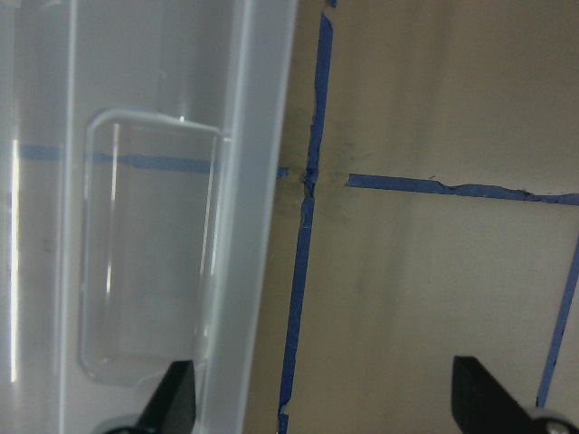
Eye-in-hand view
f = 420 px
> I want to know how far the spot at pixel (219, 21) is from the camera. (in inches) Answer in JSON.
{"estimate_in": 11.3}
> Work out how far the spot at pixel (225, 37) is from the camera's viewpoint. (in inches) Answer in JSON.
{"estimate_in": 11.4}
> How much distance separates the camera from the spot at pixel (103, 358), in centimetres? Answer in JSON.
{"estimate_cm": 32.7}
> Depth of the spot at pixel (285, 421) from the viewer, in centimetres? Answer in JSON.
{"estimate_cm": 35.9}
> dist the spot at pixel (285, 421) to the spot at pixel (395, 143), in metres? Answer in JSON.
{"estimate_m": 0.251}
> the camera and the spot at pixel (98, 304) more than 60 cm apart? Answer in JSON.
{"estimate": false}
